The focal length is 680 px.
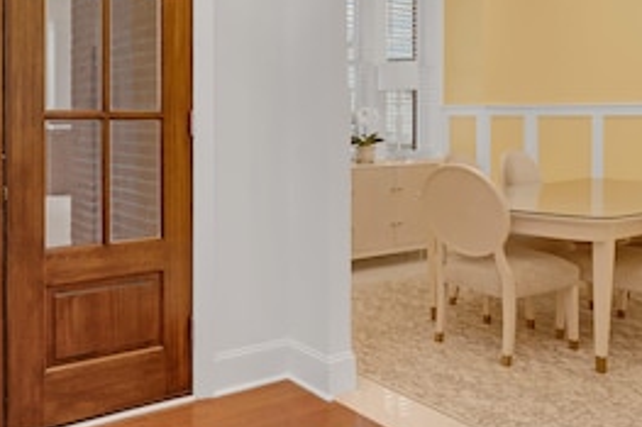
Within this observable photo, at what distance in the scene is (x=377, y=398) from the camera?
308 centimetres

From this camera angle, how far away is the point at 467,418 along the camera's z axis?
2980 mm

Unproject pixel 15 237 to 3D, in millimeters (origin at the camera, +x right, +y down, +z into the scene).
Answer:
(-1080, 97, 2250)

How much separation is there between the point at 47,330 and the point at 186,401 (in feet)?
2.30

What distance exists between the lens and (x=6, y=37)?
2.13 m

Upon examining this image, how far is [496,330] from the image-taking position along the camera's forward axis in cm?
415

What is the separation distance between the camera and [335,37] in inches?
114

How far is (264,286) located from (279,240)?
0.22 metres

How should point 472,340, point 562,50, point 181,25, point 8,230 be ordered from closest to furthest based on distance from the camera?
1. point 8,230
2. point 181,25
3. point 472,340
4. point 562,50

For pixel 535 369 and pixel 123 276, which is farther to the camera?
pixel 535 369

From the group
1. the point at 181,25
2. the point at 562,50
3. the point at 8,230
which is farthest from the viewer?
the point at 562,50

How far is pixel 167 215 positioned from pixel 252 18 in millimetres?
942

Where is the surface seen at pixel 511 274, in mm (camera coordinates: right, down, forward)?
(834, 263, 3569)

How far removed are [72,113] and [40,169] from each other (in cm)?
24

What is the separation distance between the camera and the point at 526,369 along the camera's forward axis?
11.8ft

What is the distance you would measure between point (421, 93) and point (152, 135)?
176 inches

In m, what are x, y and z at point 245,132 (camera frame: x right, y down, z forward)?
(-0.34, -0.35, 2.92)

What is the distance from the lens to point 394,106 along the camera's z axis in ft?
21.6

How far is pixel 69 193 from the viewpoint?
2.40 m

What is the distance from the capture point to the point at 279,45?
3021mm

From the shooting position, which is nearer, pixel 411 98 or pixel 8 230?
pixel 8 230

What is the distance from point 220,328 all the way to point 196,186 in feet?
2.04

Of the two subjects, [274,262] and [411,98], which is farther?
[411,98]
